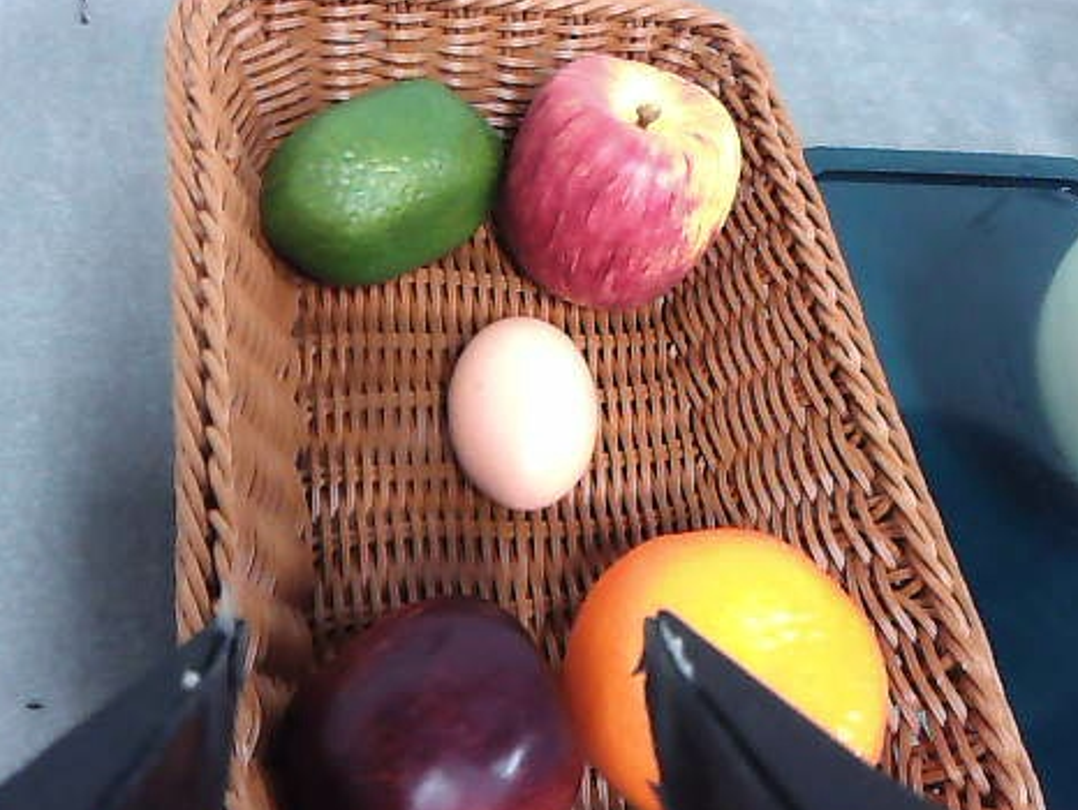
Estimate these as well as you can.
The orange at (x=750, y=591) is at a depth of 0.253 m.
The basket at (x=327, y=512) is at a depth of 0.304 m.
The red apple at (x=625, y=158) is at a depth of 0.301 m.
